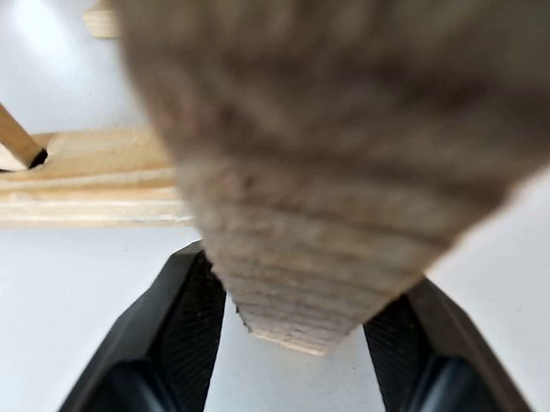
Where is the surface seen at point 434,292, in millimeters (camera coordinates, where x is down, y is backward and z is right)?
(17, -64, 37)

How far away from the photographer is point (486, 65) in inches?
1.30

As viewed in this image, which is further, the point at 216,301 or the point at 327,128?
the point at 216,301

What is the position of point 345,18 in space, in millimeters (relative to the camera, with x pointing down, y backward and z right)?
(-26, -33, 8)

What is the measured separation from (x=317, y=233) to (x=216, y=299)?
4.3cm

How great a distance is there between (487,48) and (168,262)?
0.243 ft

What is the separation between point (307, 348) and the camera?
0.090 metres

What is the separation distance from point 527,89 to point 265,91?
33mm

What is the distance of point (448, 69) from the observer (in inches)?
1.31

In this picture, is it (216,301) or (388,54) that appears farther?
(216,301)

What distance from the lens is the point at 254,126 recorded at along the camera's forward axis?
37mm

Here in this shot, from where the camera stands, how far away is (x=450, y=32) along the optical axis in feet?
0.106

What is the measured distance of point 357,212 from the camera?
4.1 centimetres

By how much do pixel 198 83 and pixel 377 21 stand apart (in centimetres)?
2.4

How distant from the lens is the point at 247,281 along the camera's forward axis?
64 mm

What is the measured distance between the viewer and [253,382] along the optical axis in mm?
88

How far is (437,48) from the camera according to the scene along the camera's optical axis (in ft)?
0.108

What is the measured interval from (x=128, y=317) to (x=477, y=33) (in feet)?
0.254

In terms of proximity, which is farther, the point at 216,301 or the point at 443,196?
the point at 216,301

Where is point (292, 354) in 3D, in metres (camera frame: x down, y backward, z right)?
(0.047, -0.092, 0.003)
